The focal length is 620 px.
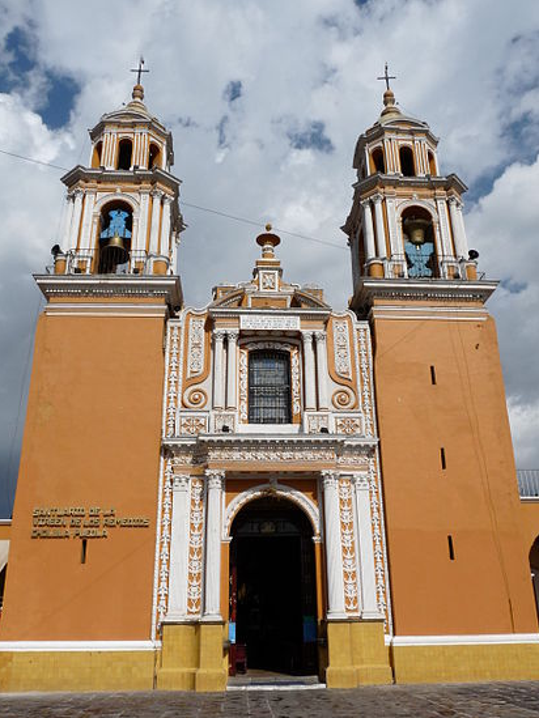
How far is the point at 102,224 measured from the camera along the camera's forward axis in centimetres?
1950

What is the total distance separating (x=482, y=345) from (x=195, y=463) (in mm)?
8600

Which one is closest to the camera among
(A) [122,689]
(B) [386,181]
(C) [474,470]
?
(A) [122,689]

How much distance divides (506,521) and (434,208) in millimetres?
9908

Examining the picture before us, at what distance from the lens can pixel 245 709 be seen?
35.8 ft

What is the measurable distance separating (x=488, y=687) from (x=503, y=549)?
10.8 ft

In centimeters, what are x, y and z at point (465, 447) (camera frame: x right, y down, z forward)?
(512, 233, 1616)

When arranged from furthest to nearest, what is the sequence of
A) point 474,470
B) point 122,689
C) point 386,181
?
point 386,181, point 474,470, point 122,689

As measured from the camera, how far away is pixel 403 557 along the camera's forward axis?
14.9 meters

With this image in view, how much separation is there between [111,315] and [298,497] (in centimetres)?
703

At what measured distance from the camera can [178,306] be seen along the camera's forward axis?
18877mm

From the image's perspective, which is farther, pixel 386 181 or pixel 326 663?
pixel 386 181

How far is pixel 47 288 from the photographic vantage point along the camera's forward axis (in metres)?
17.2

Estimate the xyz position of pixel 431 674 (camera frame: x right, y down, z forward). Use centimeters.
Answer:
(369, 719, 1401)

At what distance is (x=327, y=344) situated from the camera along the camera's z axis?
56.6ft

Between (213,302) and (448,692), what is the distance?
435 inches

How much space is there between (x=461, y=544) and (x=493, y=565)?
90 cm

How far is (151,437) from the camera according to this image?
15.6 metres

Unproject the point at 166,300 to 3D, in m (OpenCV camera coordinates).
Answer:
(-2.89, -1.66, 17.47)

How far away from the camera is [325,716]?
10.0 m

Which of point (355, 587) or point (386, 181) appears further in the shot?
point (386, 181)

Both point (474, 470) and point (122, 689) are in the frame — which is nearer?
point (122, 689)

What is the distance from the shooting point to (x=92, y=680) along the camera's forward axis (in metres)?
13.4
